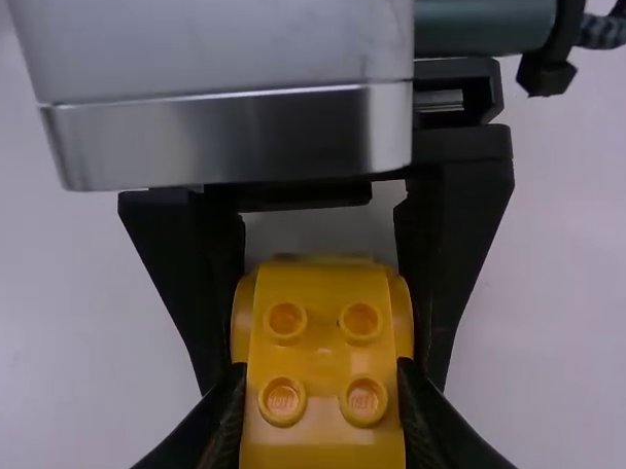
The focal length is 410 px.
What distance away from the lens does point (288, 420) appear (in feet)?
0.256

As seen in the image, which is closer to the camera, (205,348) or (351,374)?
(351,374)

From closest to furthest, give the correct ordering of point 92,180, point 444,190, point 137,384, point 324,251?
1. point 92,180
2. point 444,190
3. point 137,384
4. point 324,251

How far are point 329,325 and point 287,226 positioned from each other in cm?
8.8

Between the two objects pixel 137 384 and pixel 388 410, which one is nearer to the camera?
pixel 388 410

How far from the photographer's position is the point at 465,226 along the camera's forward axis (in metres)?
0.095

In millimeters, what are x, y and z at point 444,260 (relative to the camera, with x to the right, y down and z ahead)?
(32, 6, 98)

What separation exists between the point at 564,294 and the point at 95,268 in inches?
7.45

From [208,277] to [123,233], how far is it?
0.091 m

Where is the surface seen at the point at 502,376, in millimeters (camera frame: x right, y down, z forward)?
(66, 50, 139)

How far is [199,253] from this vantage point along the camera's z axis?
103mm

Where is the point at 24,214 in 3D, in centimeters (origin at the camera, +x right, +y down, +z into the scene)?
(-13.2, -0.9, 18.6)

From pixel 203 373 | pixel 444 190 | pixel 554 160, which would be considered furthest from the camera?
pixel 554 160

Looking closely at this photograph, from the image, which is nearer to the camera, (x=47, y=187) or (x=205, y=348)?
(x=205, y=348)

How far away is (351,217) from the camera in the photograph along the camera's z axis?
0.176m

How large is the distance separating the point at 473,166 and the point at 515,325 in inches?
3.36

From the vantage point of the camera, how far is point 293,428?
3.11 inches

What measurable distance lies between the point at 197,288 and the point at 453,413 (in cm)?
6.9

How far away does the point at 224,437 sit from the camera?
7.2 cm

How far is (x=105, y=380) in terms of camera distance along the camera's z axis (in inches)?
5.68

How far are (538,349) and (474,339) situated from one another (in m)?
0.023

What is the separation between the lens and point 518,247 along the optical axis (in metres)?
0.166

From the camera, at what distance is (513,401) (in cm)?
13.4
